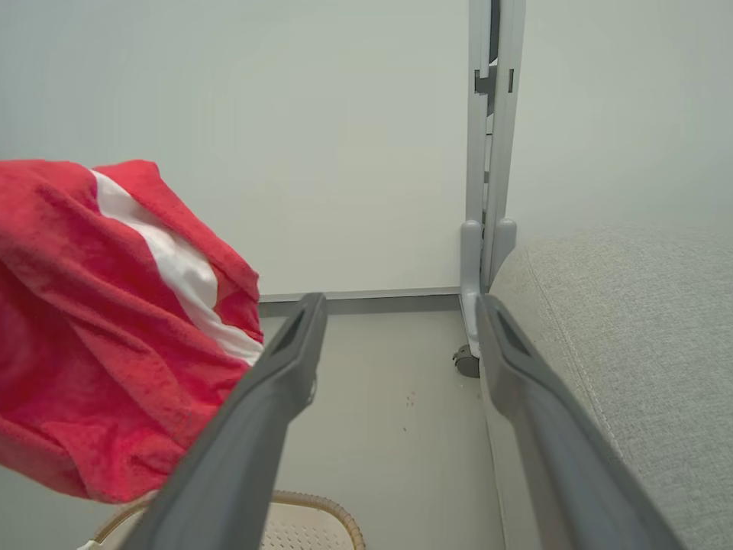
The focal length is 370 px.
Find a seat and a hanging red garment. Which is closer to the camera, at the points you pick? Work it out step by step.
Seat: at (701, 367), depth ≈ 24.7 cm
Hanging red garment: at (67, 320), depth ≈ 17.4 cm
Depths: 17.4 < 24.7
Closer to the camera: hanging red garment
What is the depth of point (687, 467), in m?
0.204
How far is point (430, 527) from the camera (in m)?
0.499
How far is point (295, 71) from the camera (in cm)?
62.2
